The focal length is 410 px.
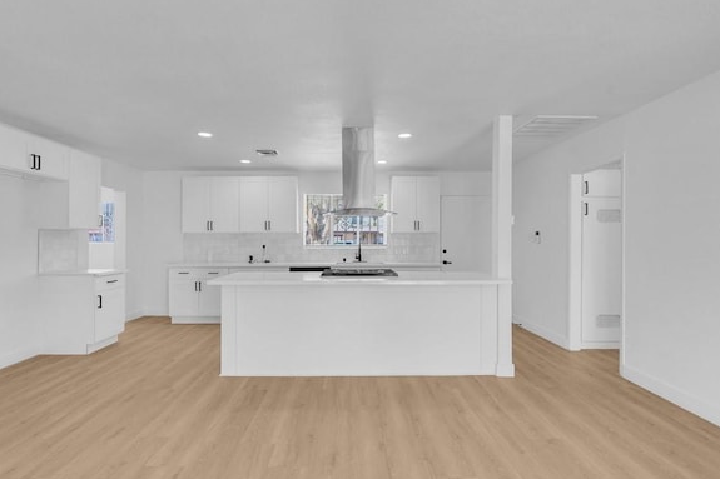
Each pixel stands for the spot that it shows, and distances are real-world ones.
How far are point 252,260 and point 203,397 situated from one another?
12.6 ft

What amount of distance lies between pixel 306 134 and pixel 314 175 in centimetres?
250

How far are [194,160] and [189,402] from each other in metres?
4.09

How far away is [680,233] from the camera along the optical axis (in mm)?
3322

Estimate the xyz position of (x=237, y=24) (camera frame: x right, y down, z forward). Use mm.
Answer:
(-692, -1211, 2337)

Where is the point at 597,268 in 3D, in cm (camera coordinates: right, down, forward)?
(288, 35, 496)

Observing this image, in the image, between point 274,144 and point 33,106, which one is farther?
point 274,144

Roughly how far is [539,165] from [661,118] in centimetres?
226

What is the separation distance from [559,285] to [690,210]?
2110 millimetres

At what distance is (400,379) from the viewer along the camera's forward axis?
3870mm

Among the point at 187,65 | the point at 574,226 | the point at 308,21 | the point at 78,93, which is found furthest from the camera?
the point at 574,226

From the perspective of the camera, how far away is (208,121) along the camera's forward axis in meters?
4.25

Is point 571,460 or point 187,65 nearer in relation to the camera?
point 571,460

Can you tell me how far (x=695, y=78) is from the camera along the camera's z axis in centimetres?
315

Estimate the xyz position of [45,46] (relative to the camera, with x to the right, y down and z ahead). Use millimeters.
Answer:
(-1981, -1213, 2604)

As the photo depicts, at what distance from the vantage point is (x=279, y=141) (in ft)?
16.7

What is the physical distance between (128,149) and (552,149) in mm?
5649

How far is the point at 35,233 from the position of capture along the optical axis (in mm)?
4724

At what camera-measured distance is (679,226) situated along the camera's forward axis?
3.34 metres

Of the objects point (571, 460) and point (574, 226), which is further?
point (574, 226)

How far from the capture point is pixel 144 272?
7.08 m

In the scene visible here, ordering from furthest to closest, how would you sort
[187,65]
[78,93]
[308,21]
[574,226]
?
1. [574,226]
2. [78,93]
3. [187,65]
4. [308,21]

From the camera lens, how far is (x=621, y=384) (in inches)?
148
